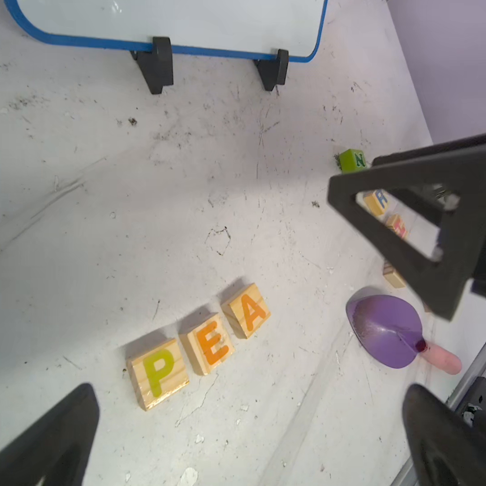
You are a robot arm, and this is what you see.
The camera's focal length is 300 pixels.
Question: Along the approach vector, what's the offset from the TCP to the block at pixel <208, 347> in mm? Return JSON.
Answer: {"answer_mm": 92}

Question: Is the block at pixel <208, 347> on the gripper's right or left side? Return JSON.
Answer: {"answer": "left"}

